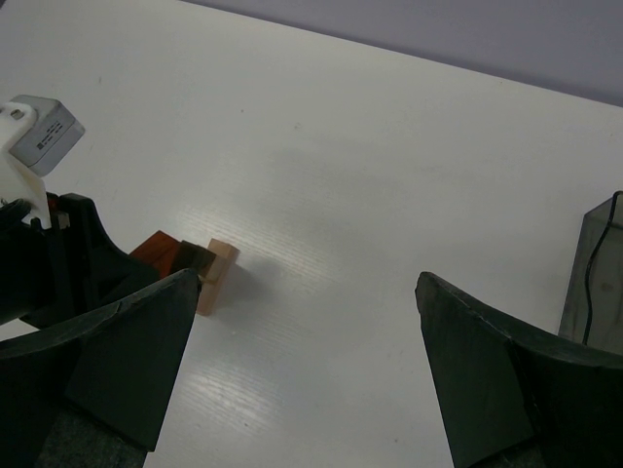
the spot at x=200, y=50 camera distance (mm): 558
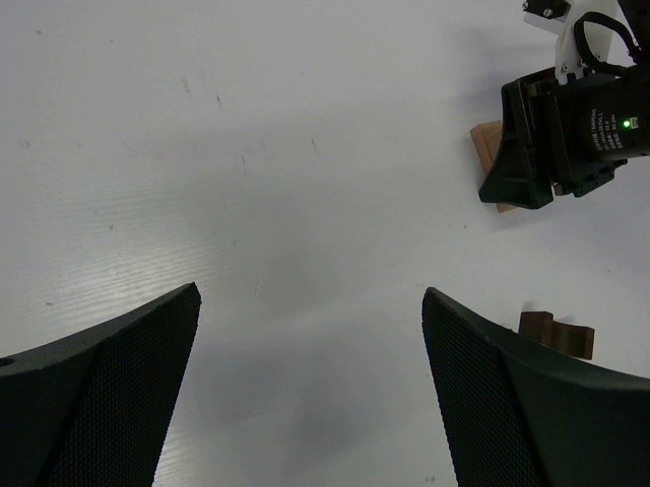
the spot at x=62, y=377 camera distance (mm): 73
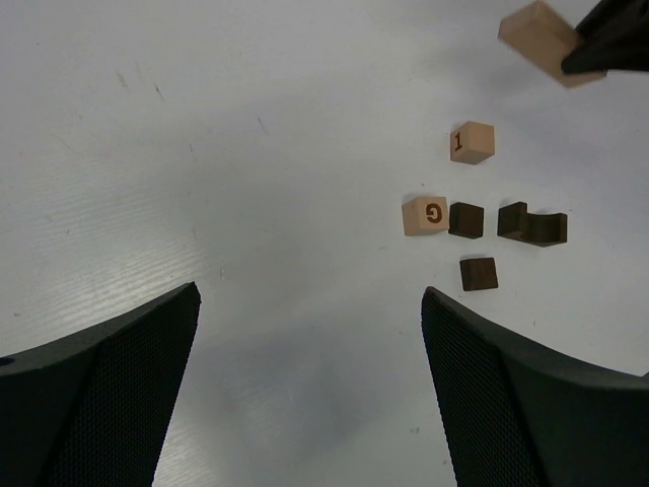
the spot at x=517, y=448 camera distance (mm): 74
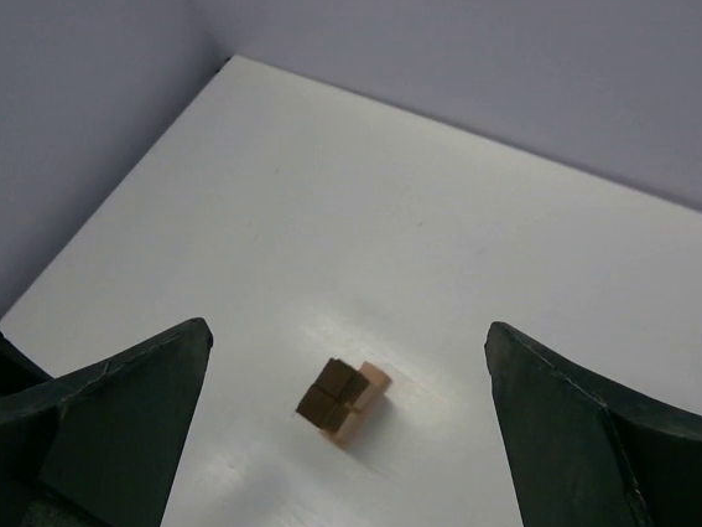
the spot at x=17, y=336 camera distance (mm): 724
